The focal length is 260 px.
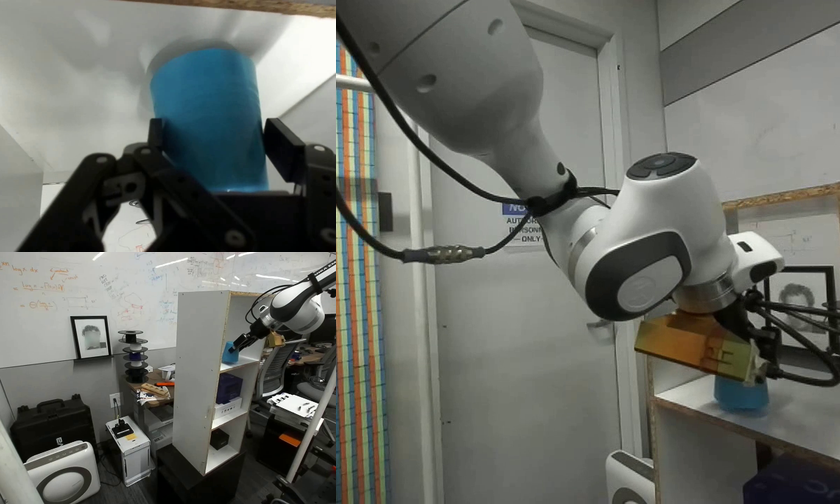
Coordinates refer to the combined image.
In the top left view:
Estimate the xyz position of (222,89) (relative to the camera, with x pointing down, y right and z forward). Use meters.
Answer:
(-0.021, 0.032, 0.150)

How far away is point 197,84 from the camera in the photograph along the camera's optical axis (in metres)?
0.15

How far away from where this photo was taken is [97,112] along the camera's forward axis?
0.727 ft

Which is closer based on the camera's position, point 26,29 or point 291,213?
point 291,213

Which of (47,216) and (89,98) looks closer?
(47,216)

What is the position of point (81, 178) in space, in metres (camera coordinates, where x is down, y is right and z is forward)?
(0.020, -0.033, 0.100)

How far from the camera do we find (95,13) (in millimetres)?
135

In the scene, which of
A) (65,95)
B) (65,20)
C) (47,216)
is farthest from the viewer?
(65,95)

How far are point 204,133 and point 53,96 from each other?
0.392 ft

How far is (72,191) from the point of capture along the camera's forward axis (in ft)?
0.31

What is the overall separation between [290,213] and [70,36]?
140 millimetres

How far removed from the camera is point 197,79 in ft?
0.50

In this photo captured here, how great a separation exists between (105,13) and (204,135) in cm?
8.4

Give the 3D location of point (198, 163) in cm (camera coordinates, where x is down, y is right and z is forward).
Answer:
(2.1, 1.7, 14.2)

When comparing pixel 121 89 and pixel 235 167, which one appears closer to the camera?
pixel 235 167

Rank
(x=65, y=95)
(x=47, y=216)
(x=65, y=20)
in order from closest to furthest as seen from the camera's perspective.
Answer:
1. (x=47, y=216)
2. (x=65, y=20)
3. (x=65, y=95)

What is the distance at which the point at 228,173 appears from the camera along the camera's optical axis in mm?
138

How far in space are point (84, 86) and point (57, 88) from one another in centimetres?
1.9

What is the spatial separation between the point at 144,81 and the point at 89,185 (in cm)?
11.0

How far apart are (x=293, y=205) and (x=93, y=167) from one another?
7.8cm

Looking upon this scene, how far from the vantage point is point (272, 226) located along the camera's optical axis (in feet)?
0.27

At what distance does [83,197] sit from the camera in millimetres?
91

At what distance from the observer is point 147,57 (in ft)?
0.56
